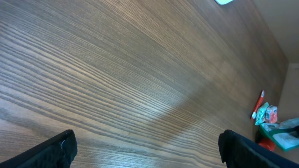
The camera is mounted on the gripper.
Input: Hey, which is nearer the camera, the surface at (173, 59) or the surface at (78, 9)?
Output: The surface at (78, 9)
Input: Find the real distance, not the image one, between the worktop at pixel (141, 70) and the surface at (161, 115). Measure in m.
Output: 0.130 m
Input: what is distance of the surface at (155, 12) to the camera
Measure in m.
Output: 0.361 m
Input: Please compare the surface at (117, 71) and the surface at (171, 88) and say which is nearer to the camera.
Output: The surface at (117, 71)
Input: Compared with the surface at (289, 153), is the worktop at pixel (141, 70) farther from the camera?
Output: No
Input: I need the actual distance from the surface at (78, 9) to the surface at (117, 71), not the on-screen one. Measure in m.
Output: 0.134 m
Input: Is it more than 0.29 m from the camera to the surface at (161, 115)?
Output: Yes
